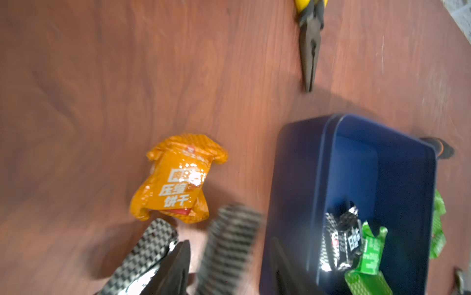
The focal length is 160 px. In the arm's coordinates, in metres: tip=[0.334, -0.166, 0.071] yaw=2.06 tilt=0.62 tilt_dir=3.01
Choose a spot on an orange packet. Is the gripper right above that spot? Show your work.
Orange packet: at (176, 178)
Spot straight below the gripper: (213, 219)
Offset right in the image ≈ -0.030 m
Offset up in the image ≈ 0.034 m
Image right, in the arm's axes = (cos(yaw), sin(yaw)) = (cos(2.06), sin(2.06)) = (-0.470, 0.883)
Image up, in the arm's axes = (-sin(yaw), cos(yaw)) = (-0.883, -0.470)
Move = offset right × image right + offset up × image up = -0.030 × (-0.470, 0.883) + 0.034 × (-0.883, -0.470) = (-0.016, -0.042) m
Target = tip + move = (0.334, -0.166) + (-0.016, -0.042) = (0.318, -0.208) m
Length of the move = √((-0.016)² + (-0.042)²) = 0.045 m
Lined up (within 0.02 m)? 0.045 ≥ 0.02, so no
